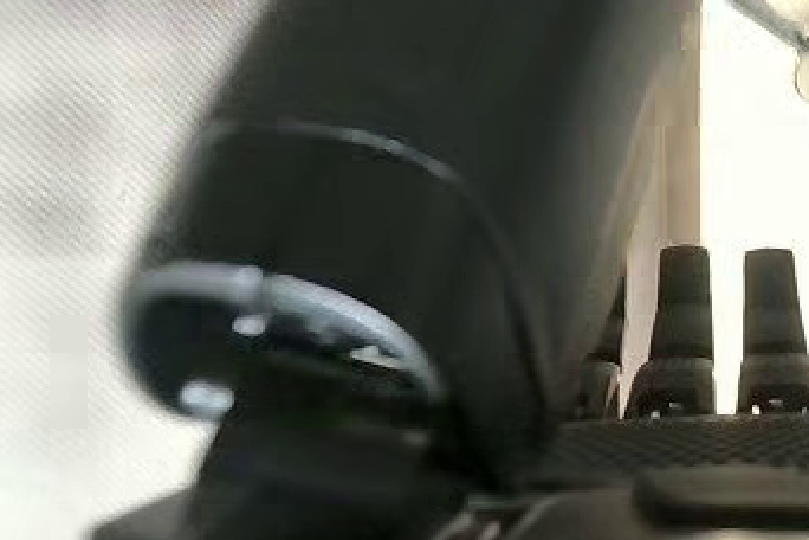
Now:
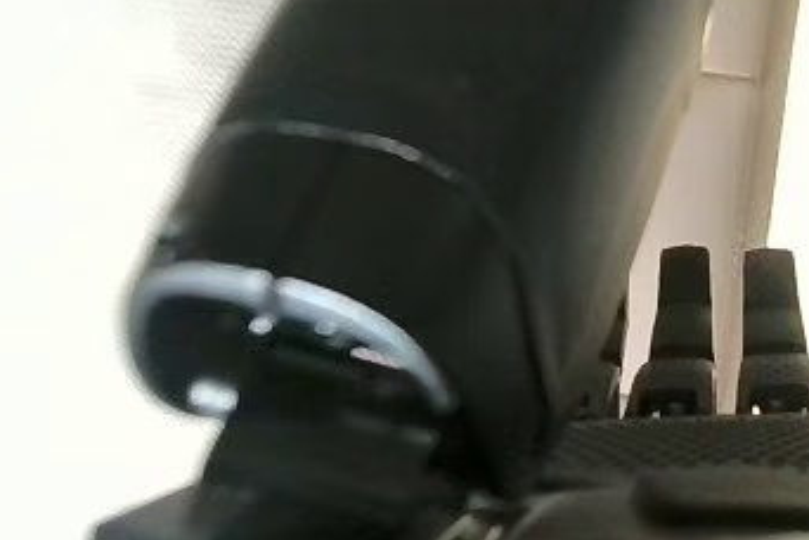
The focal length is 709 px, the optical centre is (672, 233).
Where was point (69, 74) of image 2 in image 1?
out of view
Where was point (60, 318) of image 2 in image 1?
out of view
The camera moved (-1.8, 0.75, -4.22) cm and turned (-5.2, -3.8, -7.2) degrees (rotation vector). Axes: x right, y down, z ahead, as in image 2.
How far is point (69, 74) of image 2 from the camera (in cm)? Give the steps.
In image 1: out of view, so can't triangulate
Depth by eye ≈ 36.1 cm
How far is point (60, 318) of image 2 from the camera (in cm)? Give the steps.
In image 1: out of view, so can't triangulate
Depth by eye ≈ 39.5 cm
